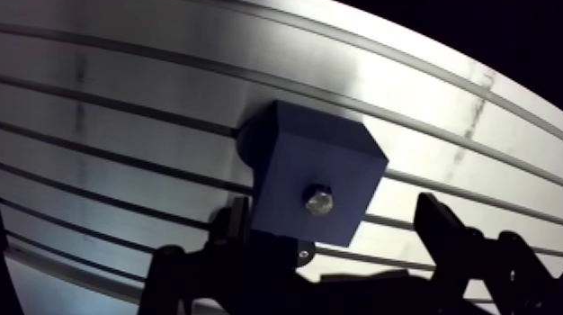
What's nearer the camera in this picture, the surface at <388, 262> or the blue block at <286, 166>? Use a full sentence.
Of the surface at <388, 262> and the blue block at <286, 166>, the one in front from the camera's view is the blue block at <286, 166>.
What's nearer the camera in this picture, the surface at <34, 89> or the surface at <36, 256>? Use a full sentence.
Of the surface at <34, 89> and the surface at <36, 256>, the one in front from the camera's view is the surface at <34, 89>.
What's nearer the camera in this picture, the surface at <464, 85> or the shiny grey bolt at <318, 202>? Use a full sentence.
Of the surface at <464, 85> and the shiny grey bolt at <318, 202>, the one in front from the camera's view is the shiny grey bolt at <318, 202>.
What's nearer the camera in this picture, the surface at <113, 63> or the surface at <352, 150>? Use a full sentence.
Of the surface at <113, 63> and the surface at <352, 150>, the one in front from the camera's view is the surface at <352, 150>.
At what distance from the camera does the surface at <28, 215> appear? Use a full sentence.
The surface at <28, 215> appears at a camera distance of 0.31 m.
